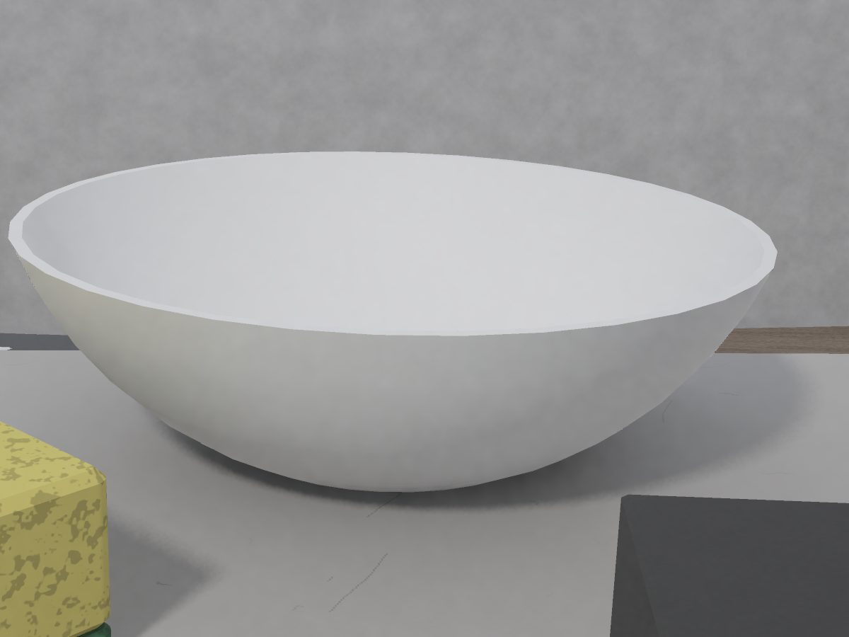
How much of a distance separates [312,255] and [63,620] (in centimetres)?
19.8

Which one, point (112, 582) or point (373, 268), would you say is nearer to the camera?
point (112, 582)

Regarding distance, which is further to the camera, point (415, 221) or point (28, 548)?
point (415, 221)

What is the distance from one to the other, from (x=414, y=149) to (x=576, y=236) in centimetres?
233.6

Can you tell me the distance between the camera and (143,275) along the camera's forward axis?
394 mm

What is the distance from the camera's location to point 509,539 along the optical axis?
0.312 meters

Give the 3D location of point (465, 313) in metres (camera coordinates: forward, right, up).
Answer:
(0.425, 0.012, 0.001)

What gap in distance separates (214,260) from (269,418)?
0.433 feet

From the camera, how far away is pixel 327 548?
0.305m

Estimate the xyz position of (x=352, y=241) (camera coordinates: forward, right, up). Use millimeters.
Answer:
(436, -22, 23)

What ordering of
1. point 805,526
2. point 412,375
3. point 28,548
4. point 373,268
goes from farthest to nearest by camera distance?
point 373,268 → point 412,375 → point 28,548 → point 805,526

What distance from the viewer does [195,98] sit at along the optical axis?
263.9 centimetres

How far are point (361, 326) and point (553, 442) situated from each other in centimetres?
12.7

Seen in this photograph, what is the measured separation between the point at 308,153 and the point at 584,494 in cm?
15.6

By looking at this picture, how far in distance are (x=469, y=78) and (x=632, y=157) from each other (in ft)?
1.190

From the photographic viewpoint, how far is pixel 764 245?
34.7 centimetres

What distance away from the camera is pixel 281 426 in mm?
294

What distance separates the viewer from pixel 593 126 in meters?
2.787

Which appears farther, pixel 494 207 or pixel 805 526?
pixel 494 207

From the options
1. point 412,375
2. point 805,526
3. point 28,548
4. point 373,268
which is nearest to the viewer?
point 805,526

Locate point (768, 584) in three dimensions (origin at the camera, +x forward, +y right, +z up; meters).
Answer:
(0.163, 0.039, -0.030)

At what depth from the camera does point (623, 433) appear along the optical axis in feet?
1.227

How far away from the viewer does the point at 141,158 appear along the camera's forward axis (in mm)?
2655
